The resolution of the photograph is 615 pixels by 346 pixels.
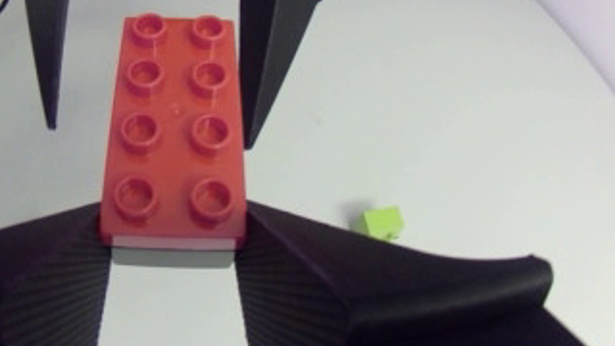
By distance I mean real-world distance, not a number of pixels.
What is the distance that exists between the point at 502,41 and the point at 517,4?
0.490 ft

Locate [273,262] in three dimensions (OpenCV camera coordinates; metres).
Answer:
(-0.006, 0.016, 0.079)

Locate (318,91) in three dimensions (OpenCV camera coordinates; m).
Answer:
(0.011, -0.080, 0.431)

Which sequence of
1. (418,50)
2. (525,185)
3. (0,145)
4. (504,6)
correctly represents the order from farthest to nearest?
1. (504,6)
2. (418,50)
3. (525,185)
4. (0,145)

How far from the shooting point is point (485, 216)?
395 millimetres

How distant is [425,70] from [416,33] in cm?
6.5

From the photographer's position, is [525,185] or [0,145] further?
[525,185]

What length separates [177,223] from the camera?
0.302 feet

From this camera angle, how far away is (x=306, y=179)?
1.216ft

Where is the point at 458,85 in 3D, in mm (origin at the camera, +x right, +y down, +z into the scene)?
(181, -93, 488)

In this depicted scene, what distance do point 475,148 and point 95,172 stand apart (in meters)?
0.368

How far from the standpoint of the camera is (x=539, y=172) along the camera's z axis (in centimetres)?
44.6

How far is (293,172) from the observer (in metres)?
0.372

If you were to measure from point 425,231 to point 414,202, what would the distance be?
2.9 cm

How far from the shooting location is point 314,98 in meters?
0.423

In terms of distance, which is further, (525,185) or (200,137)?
(525,185)

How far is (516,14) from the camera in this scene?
2.079ft

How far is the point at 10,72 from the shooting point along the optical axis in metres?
0.351

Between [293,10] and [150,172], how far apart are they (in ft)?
0.308

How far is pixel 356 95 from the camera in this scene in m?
0.439

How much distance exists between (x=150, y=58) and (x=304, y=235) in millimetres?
64

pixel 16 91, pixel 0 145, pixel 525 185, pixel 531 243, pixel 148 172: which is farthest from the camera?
pixel 525 185
